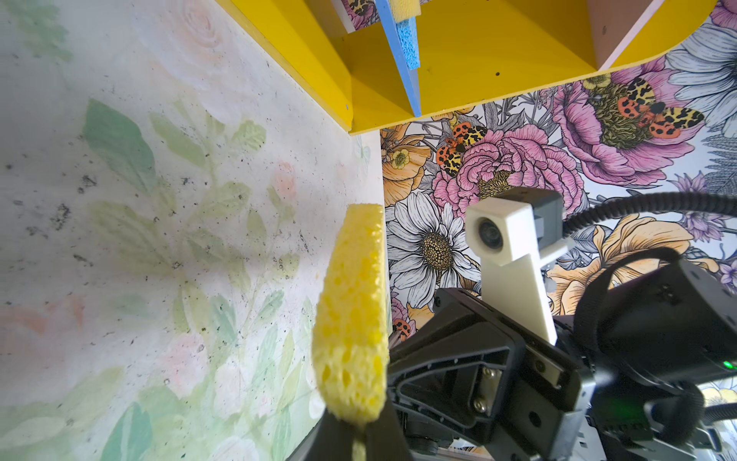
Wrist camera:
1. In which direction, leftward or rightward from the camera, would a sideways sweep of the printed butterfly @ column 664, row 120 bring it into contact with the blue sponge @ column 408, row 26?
Leftward.
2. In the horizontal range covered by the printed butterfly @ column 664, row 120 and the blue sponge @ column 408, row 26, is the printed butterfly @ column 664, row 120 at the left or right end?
Right.
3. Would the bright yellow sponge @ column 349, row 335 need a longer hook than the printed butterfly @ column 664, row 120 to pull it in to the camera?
No.
